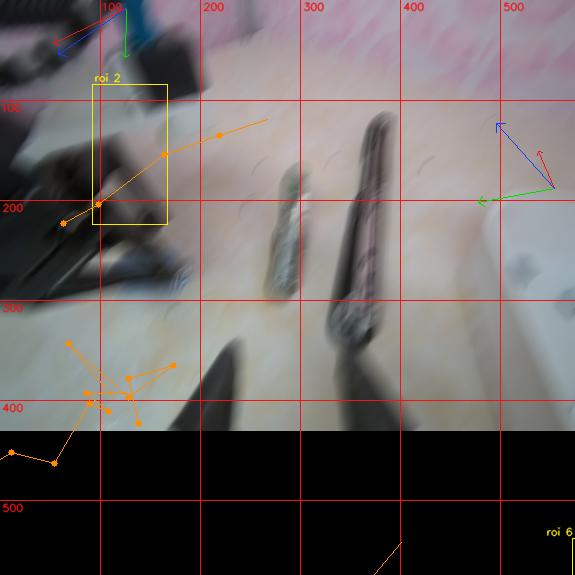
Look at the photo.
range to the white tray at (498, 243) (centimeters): 17.4
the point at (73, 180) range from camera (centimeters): 12.7
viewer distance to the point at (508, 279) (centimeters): 15.7
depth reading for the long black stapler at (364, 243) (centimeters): 22.0
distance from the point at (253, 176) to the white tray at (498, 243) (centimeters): 25.0
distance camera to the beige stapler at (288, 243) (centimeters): 22.9
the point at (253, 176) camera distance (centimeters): 32.0
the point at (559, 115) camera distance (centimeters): 43.0
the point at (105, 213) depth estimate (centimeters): 12.6
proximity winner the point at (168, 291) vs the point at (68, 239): point at (68, 239)
